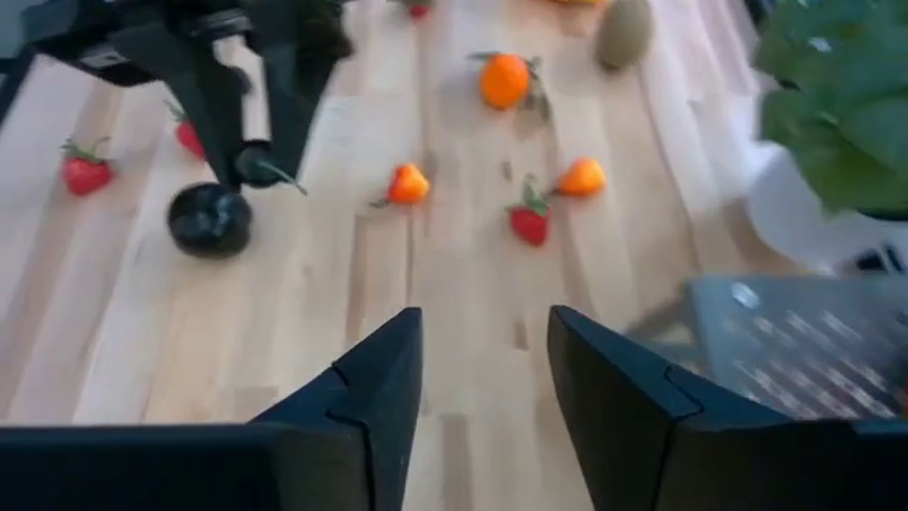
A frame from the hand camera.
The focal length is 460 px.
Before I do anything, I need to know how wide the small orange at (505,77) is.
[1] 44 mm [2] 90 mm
1
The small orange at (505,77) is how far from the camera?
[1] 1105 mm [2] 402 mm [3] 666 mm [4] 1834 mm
2
